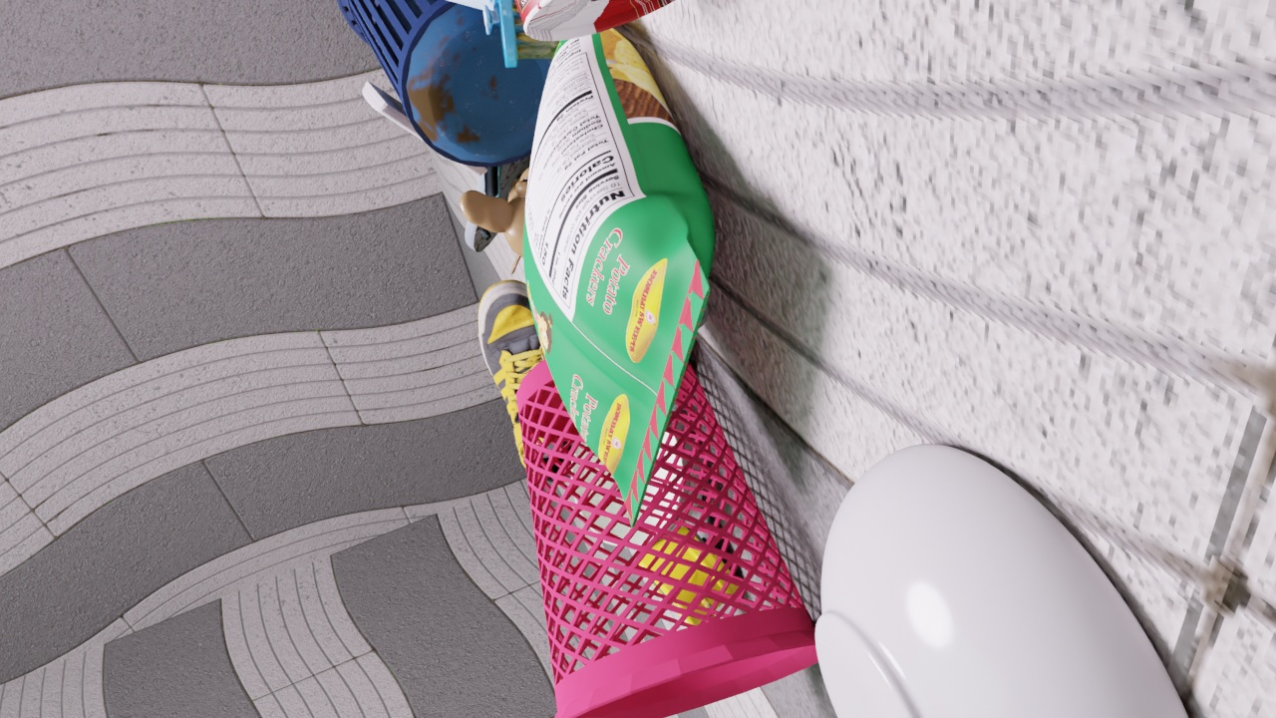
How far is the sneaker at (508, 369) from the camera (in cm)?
101.8
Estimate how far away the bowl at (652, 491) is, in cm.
74.6
